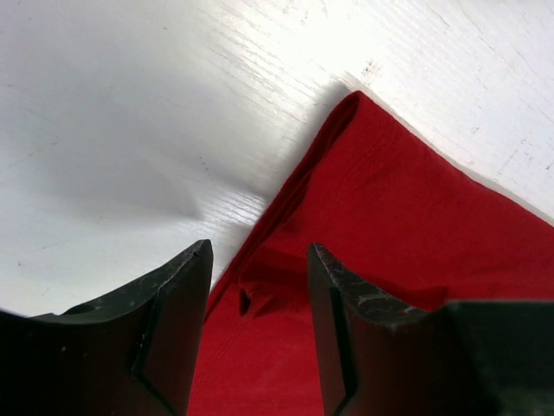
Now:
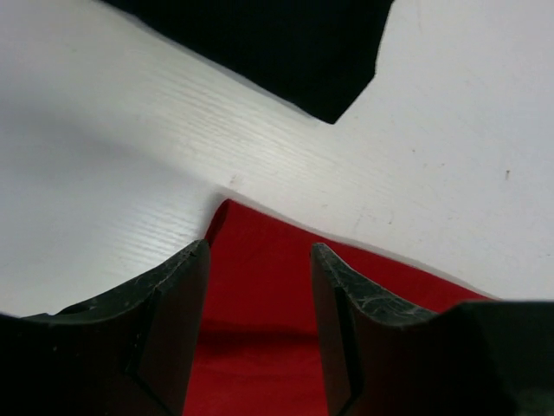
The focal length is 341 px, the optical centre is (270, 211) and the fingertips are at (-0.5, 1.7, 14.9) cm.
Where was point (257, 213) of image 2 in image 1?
[390, 121]
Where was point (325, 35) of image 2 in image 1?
out of view
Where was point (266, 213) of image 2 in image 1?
[400, 122]
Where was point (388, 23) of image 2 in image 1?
out of view
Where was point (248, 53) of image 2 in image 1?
out of view
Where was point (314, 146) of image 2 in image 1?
[486, 33]
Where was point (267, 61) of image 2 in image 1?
out of view
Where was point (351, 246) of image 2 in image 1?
[493, 192]
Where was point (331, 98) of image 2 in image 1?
out of view
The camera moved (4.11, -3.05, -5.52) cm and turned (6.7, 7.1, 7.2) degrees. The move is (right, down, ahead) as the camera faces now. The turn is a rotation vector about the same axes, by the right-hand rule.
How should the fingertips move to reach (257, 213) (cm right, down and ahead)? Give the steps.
In image 1: (390, 121)
Lens distortion: small
Corrected for the turn = (390, 121) rotated by (-6.7, -7.1, -7.2) degrees = (333, 154)
Disparity in x = 333 - 257 = 76 px
Pixels from centre = 333 - 270 = 63 px
Depth = (focal length * move right - pixels from centre * move ahead) / disparity = (341 * 4.11 - 63 * (-5.52)) / 76 = (1401.51 - (-347.76)) / 76 = 1749.27 / 76 = 23.0 cm
Right of the camera = (x - centre x) * depth / focal length = (257 - 270) * 23.0 / 341 = -0.9 cm
Down from the camera = (y - centre y) * depth / focal length = (213 - 211) * 23.0 / 341 = 0.1 cm
Offset = (right, down, depth) - fingertips = (-0.9, 0.1, 23.0) - (-0.5, 1.7, 14.9) = (-0.4, -1.6, 8.1) cm
Is that point where the fingertips would close? no
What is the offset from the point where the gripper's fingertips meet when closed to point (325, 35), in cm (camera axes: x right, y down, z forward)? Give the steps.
In image 1: out of view, so can't triangulate
Depth by eye ~ 18.2 cm
Right of the camera = (x - centre x) * depth / focal length = (325 - 270) * 18.2 / 341 = 2.9 cm
Down from the camera = (y - centre y) * depth / focal length = (35 - 211) * 18.2 / 341 = -9.4 cm
Offset = (right, down, depth) - fingertips = (2.9, -9.4, 18.2) - (-0.5, 1.7, 14.9) = (3.4, -11.1, 3.3) cm
Is that point where the fingertips would close? no
